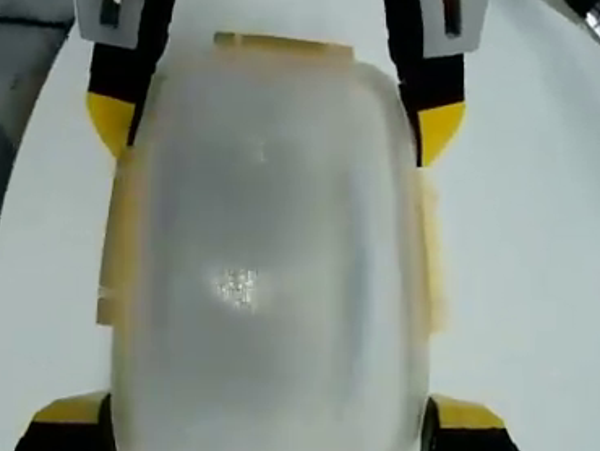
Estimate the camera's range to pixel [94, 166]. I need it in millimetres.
175 millimetres

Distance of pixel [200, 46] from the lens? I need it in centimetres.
21.5 centimetres

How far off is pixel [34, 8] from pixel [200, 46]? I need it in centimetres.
15.5 centimetres

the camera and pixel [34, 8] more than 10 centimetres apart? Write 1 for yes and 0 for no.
1

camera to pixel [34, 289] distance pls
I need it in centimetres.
14.8 centimetres

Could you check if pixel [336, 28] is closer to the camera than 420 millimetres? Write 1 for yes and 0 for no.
1

